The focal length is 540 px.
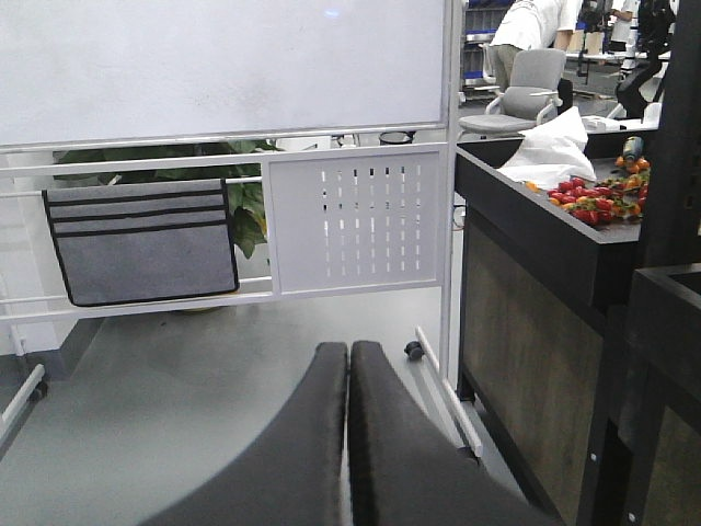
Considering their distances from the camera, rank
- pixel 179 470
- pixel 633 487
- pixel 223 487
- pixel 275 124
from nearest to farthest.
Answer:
pixel 223 487 < pixel 633 487 < pixel 275 124 < pixel 179 470

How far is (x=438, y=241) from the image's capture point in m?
1.39

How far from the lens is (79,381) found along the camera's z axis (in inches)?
70.07

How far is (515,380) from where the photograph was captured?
46.94 inches

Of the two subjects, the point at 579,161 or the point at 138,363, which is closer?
the point at 579,161

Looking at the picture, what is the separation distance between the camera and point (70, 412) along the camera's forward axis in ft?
5.37

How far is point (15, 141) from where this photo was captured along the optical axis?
3.894 feet

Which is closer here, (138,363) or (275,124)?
(275,124)

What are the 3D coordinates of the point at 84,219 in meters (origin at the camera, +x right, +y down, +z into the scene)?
(-0.600, -0.064, 1.249)

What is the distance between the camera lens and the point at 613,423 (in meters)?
0.84

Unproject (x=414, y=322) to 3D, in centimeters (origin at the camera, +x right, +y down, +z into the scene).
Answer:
(25.5, 28.7, 206.8)

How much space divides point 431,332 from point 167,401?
3.049ft

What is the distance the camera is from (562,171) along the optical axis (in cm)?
123.8

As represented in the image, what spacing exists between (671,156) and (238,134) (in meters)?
0.88

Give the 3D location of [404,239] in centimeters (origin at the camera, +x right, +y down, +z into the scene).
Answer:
(14.6, -2.1, 138.3)

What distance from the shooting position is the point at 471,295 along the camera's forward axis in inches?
55.96

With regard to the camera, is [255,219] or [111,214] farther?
[255,219]

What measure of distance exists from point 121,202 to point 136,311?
282 millimetres

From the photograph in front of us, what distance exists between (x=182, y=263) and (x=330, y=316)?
920mm

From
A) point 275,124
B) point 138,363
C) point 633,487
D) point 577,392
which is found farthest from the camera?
point 138,363

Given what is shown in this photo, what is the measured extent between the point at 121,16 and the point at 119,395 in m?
1.13

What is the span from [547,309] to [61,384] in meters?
1.54

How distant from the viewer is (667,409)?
69.1cm
